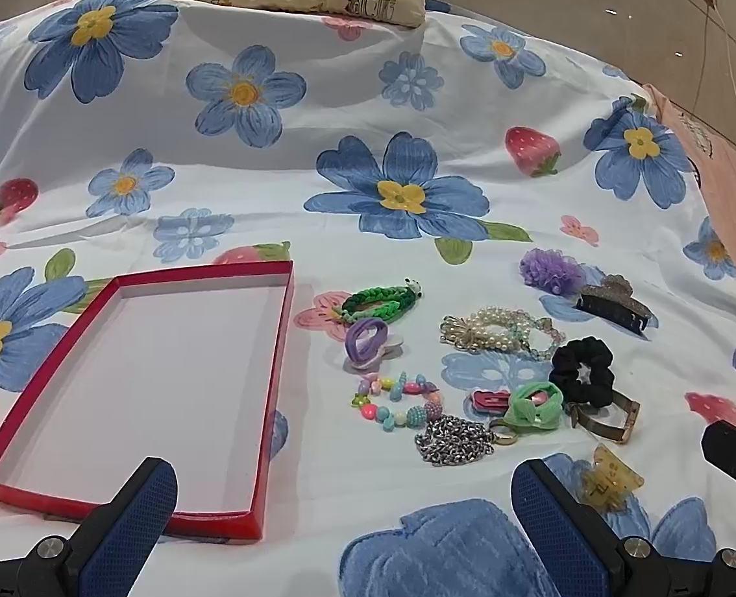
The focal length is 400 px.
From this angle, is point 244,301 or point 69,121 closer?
point 244,301

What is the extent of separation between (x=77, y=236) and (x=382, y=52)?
1.795ft

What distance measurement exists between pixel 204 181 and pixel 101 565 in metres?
0.578

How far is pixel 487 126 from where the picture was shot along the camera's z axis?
65.0 centimetres

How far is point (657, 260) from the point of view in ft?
1.886

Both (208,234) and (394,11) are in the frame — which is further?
(394,11)

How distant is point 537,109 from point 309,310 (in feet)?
1.961

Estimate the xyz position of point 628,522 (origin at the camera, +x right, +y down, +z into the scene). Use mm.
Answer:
(164, 129, 179)

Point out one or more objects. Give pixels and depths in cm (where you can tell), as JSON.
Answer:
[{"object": "gold watch", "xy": [610, 421], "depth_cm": 26.6}, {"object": "silver chain", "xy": [454, 441]}, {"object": "bead bracelet", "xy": [399, 402]}, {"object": "pearl bracelet", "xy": [493, 330]}, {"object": "shallow red tray", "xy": [269, 369]}, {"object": "black scrunchie", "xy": [584, 369], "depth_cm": 31.3}]

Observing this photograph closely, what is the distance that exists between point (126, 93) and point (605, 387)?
2.312 ft

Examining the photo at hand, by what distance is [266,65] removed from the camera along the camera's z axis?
0.533m

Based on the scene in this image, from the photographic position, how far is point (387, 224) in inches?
20.68

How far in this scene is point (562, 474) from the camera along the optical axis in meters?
0.208

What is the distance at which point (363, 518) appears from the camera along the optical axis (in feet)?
0.623

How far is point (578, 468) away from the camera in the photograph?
211mm

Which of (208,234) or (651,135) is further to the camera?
(651,135)

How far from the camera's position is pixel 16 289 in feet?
1.193

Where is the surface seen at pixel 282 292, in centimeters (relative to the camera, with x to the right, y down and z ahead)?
(-8.7, -0.7, 40.2)
